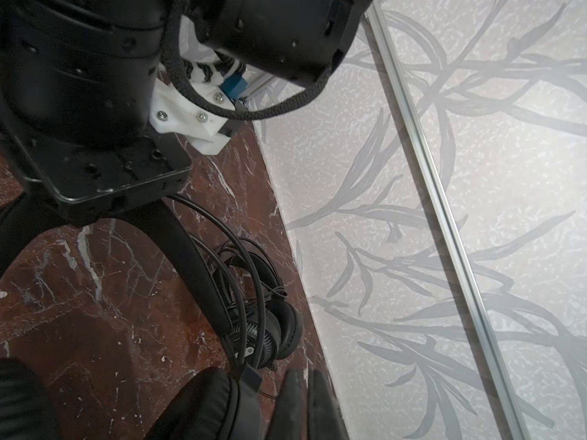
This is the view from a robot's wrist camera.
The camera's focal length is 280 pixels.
> How far from the camera would you say the spot at (49, 346) is in millimeters?
300mm.
> From the camera, how far is the spot at (67, 190) in millimeters?
118mm.
> Tell me how far into the scene the spot at (540, 97) sits, measured from the camera. I need it in millimeters.
525mm.
> how far apart the spot at (67, 190) and the spot at (206, 392)
I need it in millimeters.
112mm.
